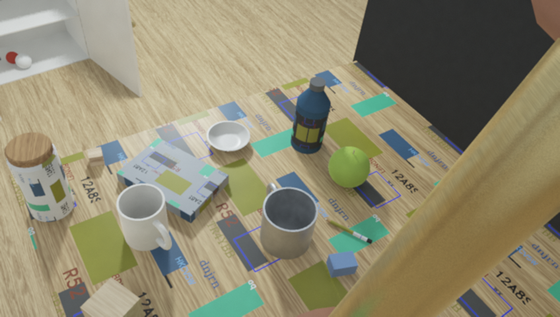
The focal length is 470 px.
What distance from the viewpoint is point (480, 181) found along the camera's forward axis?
32.5cm

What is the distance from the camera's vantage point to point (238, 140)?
0.970m

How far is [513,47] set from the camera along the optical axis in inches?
33.00

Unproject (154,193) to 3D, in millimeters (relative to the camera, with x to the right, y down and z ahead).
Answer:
(-209, 58, 774)

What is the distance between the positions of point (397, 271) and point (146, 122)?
5.756ft

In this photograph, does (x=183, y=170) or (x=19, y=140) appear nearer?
(x=19, y=140)

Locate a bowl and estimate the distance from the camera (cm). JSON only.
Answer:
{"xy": [228, 136], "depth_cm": 97.6}

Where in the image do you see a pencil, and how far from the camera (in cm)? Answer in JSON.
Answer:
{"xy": [349, 231], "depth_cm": 83.7}

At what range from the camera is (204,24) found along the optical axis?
2578 mm

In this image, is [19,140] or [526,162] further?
[19,140]

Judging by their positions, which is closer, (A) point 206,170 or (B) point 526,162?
(B) point 526,162

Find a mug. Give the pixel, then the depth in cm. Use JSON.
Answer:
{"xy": [288, 216], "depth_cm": 84.9}

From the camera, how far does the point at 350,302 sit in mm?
476

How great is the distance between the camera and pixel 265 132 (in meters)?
1.001

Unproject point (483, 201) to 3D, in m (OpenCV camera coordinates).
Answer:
(0.142, 0.030, 0.326)

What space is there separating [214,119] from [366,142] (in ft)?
1.093

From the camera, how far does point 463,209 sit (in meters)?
0.340

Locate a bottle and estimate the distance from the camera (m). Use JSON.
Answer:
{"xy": [310, 117], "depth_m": 0.896}

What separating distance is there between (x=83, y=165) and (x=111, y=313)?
34.9 centimetres

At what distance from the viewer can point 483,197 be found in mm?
325

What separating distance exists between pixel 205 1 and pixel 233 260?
2.277m
